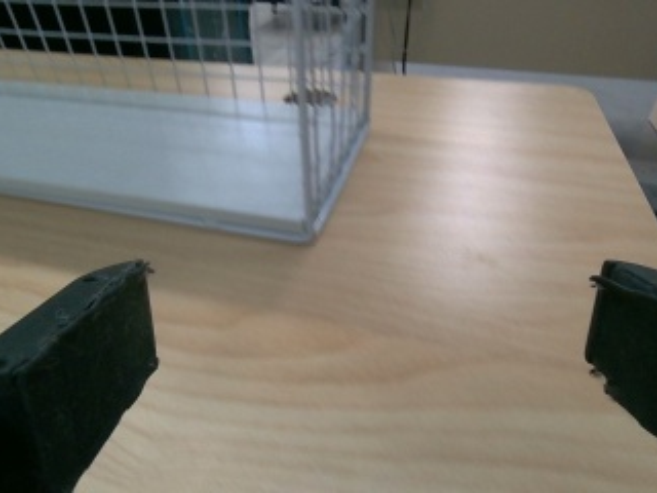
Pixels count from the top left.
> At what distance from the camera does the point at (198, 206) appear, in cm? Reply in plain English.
The point at (198, 206) is at a depth of 26.0 cm.
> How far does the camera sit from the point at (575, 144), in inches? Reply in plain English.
From where the picture was taken, the point at (575, 144) is about 13.0 in away.
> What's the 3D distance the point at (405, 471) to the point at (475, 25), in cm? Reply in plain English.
The estimated distance from the point at (475, 25) to the point at (405, 471) is 153.8 cm.
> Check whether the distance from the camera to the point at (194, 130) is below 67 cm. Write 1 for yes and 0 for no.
1
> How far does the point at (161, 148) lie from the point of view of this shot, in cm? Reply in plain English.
Seen from the camera, the point at (161, 148) lies at a depth of 31.9 cm.
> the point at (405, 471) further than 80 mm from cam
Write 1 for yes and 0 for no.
1
